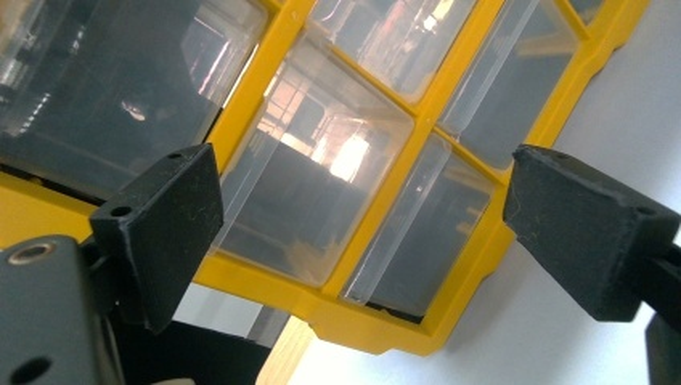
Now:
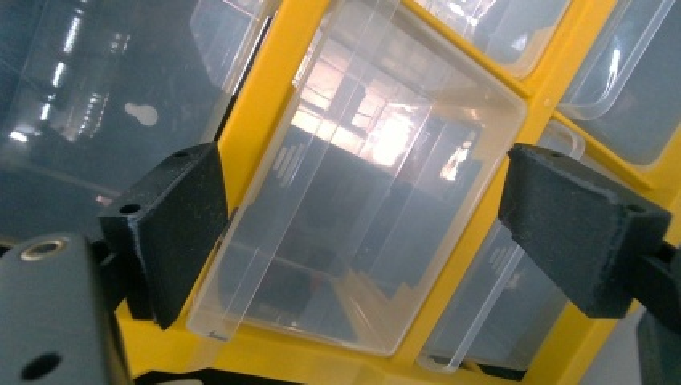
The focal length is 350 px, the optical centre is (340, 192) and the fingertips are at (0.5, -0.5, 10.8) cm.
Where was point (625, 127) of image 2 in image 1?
[484, 141]
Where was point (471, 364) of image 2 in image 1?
[381, 308]
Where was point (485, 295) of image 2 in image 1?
[388, 248]
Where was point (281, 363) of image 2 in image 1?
[247, 285]
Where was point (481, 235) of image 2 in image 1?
[385, 207]
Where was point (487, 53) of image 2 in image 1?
[392, 87]
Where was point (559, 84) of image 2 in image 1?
[436, 109]
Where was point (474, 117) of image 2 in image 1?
[386, 128]
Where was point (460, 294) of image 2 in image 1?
[370, 247]
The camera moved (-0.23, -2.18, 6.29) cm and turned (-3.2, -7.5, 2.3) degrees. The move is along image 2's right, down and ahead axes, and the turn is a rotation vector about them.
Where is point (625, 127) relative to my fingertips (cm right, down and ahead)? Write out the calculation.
Same point in image 1: (484, 141)
Lens distortion: small
Corrected for the turn = (484, 141) rotated by (3.2, 7.5, -2.3) degrees = (540, 110)
Shift in x = 540 - 625 = -85 px
Pixels from centre = 540 - 340 = 200 px
Depth = (focal length * move right - pixels from centre * move ahead) / shift = (350 * (-0.23) - 200 * 6.29) / (-85) = (-80.5 - 1258) / (-85) = -1338.5 / (-85) = 15.7 cm
Right of the camera ≈ 13.0 cm
Down from the camera ≈ -3.0 cm
From the fingertips = (right, down, depth) - fingertips = (13.0, -3.0, 15.7) - (0.5, -0.5, 10.8) = (12.5, -2.5, 4.9) cm
Would the fingertips close on that exact spot? no
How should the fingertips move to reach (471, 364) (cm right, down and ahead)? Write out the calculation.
Same point in image 1: (381, 308)
Lens distortion: small
Corrected for the turn = (381, 308) rotated by (3.2, 7.5, -2.3) degrees = (432, 287)
Shift in y = 287 - 364 = -77 px
Pixels from centre = 287 - 192 = 95 px
Depth = (focal length * move down - pixels from centre * move ahead) / shift = (350 * (-2.18) - 95 * 6.29) / (-77) = (-763 - 597.55) / (-77) = -1360.55 / (-77) = 17.7 cm
Right of the camera = (x - centre x) * depth / focal length = (471 - 340) * 17.7 / 350 = 6.6 cm
Down from the camera = (y - centre y) * depth / focal length = (364 - 192) * 17.7 / 350 = 8.7 cm
From the fingertips = (right, down, depth) - fingertips = (6.6, 8.7, 17.7) - (0.5, -0.5, 10.8) = (6.1, 9.2, 6.9) cm
Would the fingertips close on that exact spot? no
